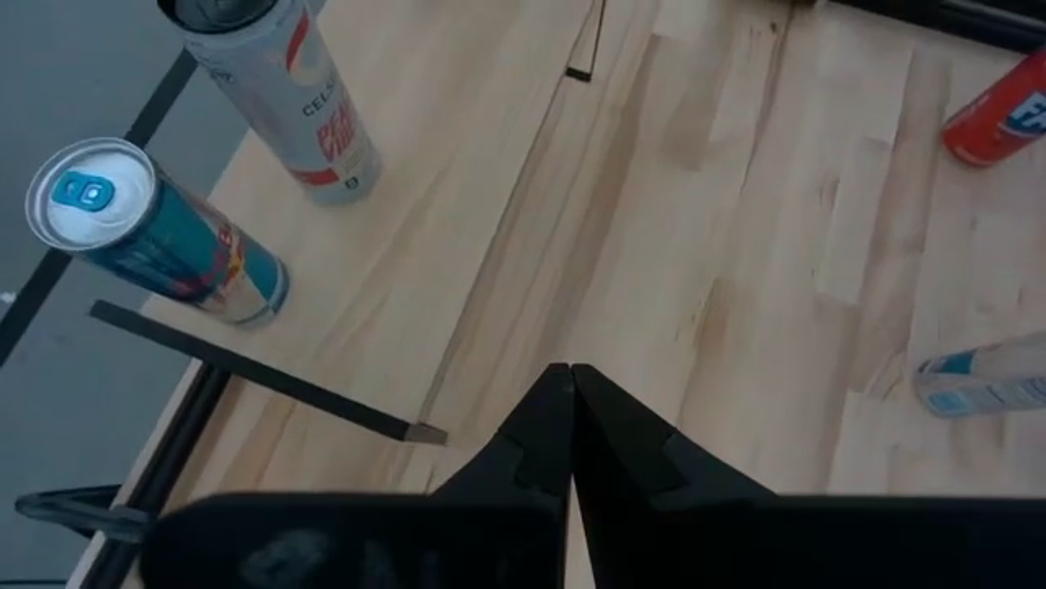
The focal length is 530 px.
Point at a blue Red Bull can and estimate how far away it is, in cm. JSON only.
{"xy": [110, 211], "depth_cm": 21.5}
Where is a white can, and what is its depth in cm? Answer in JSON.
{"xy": [255, 46], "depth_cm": 22.3}
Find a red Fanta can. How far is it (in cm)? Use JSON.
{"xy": [1001, 121], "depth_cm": 48.7}
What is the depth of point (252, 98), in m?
0.243
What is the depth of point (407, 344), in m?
0.334
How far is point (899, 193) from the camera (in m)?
0.534
